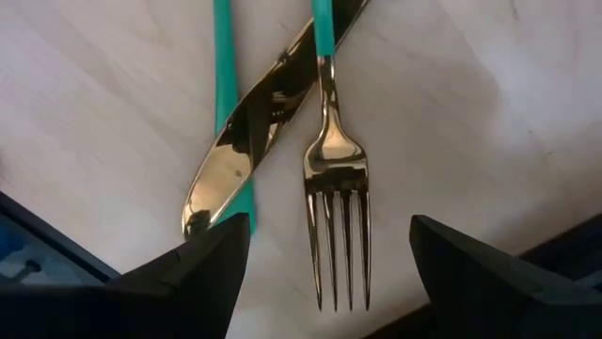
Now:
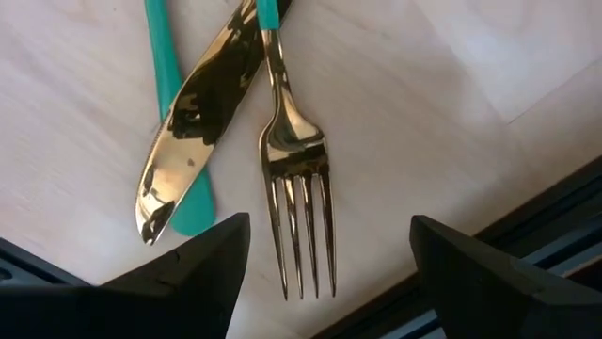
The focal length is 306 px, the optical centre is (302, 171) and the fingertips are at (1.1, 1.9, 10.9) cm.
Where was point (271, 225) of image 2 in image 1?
[309, 238]
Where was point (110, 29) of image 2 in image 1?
[181, 52]
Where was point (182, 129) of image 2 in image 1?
[234, 143]
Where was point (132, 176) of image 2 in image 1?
[183, 184]
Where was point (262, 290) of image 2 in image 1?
[295, 302]
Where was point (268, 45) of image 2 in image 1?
[321, 67]
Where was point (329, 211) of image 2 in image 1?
[365, 228]
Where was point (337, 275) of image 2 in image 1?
[371, 290]
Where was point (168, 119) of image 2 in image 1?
[220, 134]
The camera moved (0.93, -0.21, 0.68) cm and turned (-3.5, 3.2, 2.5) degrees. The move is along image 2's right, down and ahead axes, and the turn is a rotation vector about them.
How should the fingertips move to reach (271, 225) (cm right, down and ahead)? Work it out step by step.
Match in image 1: (309, 238)
Lens distortion: small
Corrected for the turn = (309, 238) rotated by (3.5, -3.2, -2.5) degrees = (294, 219)
Parallax in x = 294 - 271 = 23 px
Pixels from centre = 294 - 302 = -8 px
Depth = (focal length · move right - pixels from centre · move ahead) / parallax = (306 · 0.93 - (-8) · 0.68) / 23 = (284.58 - (-5.44)) / 23 = 290.02 / 23 = 12.6 cm
Right of the camera = (x - centre x) · depth / focal length = (271 - 302) · 12.6 / 306 = -1.3 cm
Down from the camera = (y - centre y) · depth / focal length = (225 - 171) · 12.6 / 306 = 2.2 cm
Offset = (right, down, depth) - fingertips = (-1.3, 2.2, 12.6) - (1.1, 1.9, 10.9) = (-2.4, 0.3, 1.7) cm
Is that point where the fingertips would close? maybe
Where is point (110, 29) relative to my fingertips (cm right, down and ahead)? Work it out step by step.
Match in image 1: (181, 52)
Lens distortion: small
Corrected for the turn = (181, 52) rotated by (3.5, -3.2, -2.5) degrees = (151, 33)
Parallax in x = 151 - 110 = 41 px
Pixels from centre = 151 - 302 = -151 px
Depth = (focal length · move right - pixels from centre · move ahead) / parallax = (306 · 0.93 - (-151) · 0.68) / 41 = (284.58 - (-102.68)) / 41 = 387.26 / 41 = 9.4 cm
Right of the camera = (x - centre x) · depth / focal length = (110 - 302) · 9.4 / 306 = -5.9 cm
Down from the camera = (y - centre y) · depth / focal length = (29 - 171) · 9.4 / 306 = -4.4 cm
Offset = (right, down, depth) - fingertips = (-5.9, -4.4, 9.4) - (1.1, 1.9, 10.9) = (-7.0, -6.3, -1.5) cm
Is that point where the fingertips would close? no
